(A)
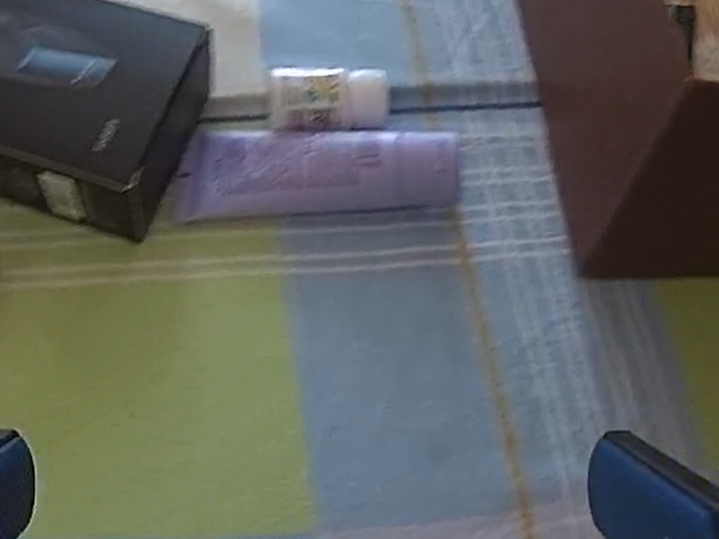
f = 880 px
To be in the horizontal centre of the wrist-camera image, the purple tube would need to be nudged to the right.
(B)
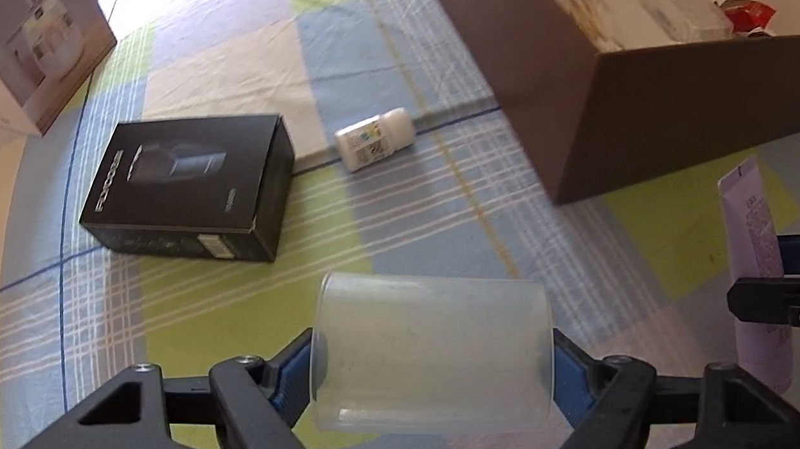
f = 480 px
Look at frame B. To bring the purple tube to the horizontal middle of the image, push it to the left.
